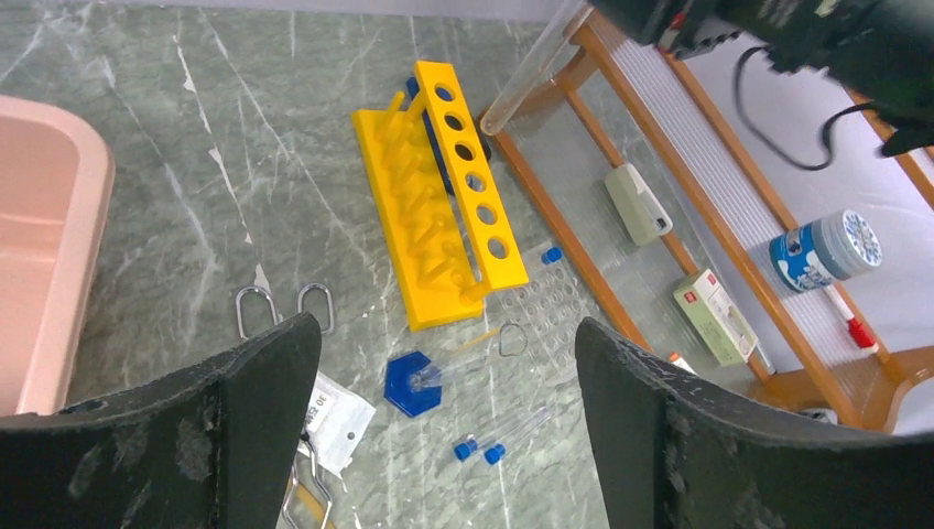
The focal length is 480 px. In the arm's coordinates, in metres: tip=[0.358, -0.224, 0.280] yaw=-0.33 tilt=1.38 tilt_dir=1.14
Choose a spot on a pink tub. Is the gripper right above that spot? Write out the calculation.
Pink tub: at (56, 160)
Going straight down, the gripper lands at: (294, 429)
Error right in the picture ≈ -0.162 m
Error up in the picture ≈ 0.111 m
Picture right, in the arm's axes = (cos(yaw), sin(yaw)) = (cos(-0.33), sin(-0.33)) = (0.946, -0.324)
Picture up, in the arm's axes = (-sin(yaw), cos(yaw)) = (0.324, 0.946)
Move = error right · picture right + error up · picture up = -0.162 · (0.946, -0.324) + 0.111 · (0.324, 0.946) = (-0.117, 0.157) m
Goal = tip + move = (0.358, -0.224) + (-0.117, 0.157) = (0.241, -0.067) m
Distance to move = √((-0.117)² + 0.157²) = 0.196 m
Lined up (within 0.02 m)? 0.196 ≥ 0.02, so no
